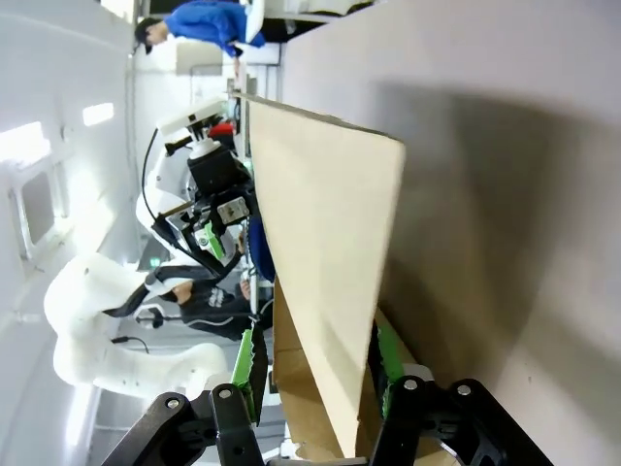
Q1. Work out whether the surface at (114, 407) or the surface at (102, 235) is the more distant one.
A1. The surface at (102, 235)

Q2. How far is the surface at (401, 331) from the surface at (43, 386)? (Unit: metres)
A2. 2.99 m

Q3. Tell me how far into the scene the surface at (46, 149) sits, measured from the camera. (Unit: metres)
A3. 2.36 m

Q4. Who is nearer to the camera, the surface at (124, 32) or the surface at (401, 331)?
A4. The surface at (401, 331)

